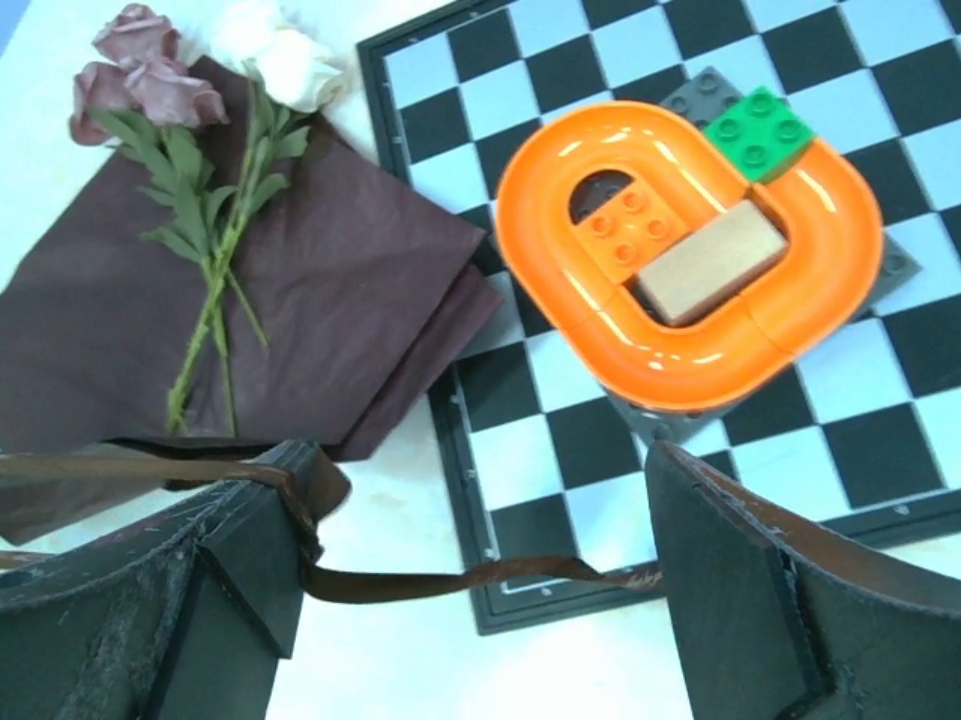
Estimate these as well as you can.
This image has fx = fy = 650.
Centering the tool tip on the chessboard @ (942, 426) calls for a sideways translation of 17.4 cm right.
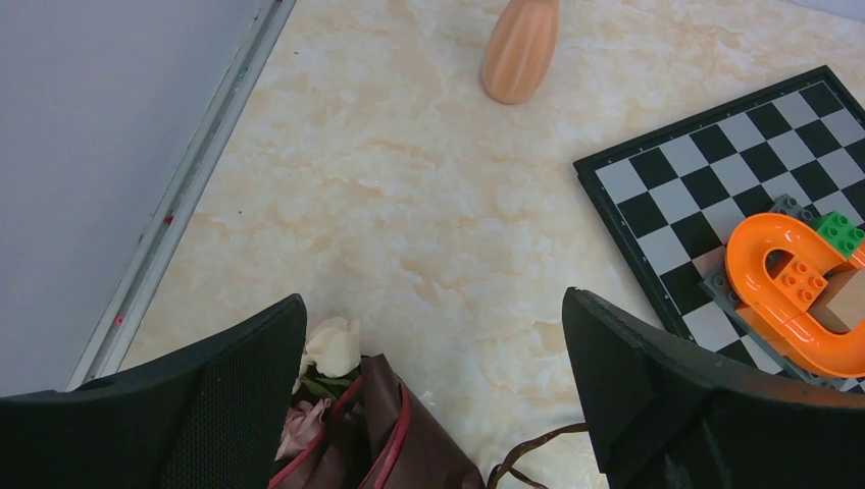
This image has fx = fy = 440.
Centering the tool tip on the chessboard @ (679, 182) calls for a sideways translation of 21.8 cm right.
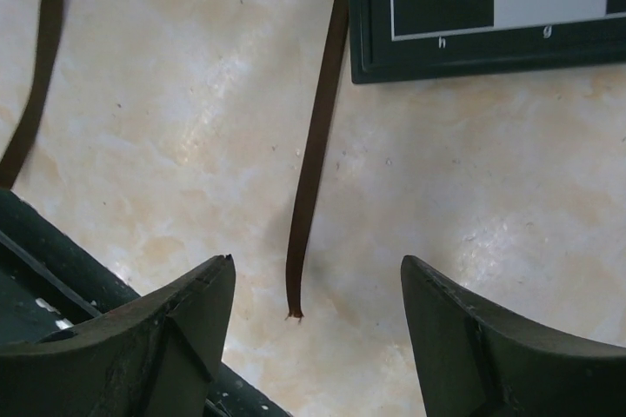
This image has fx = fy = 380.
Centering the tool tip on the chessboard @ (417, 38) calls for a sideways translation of 3.8 cm right.
